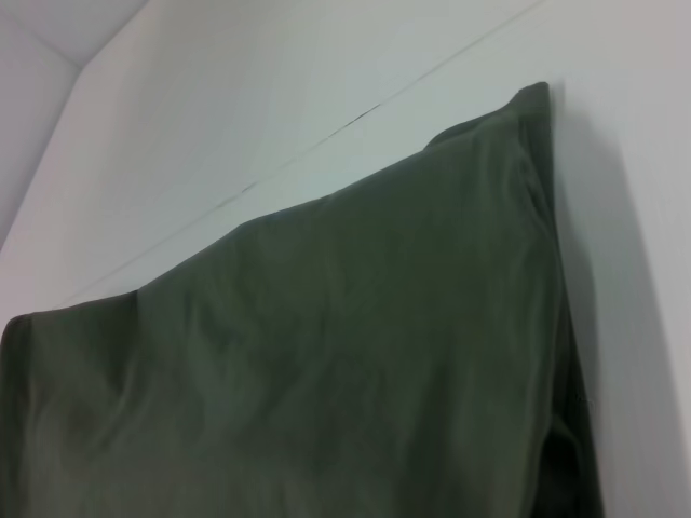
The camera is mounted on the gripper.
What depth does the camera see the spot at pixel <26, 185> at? 104.7 cm
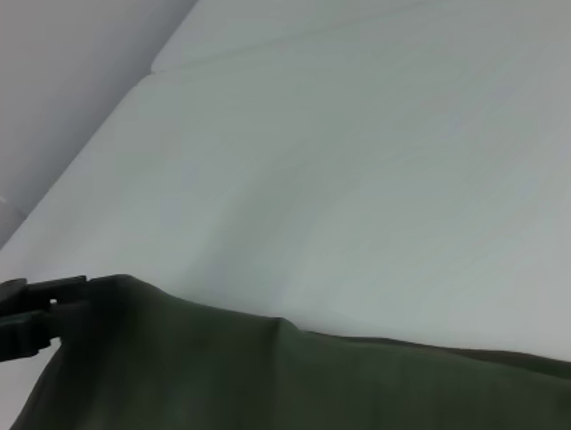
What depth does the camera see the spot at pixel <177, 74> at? 84.1 cm
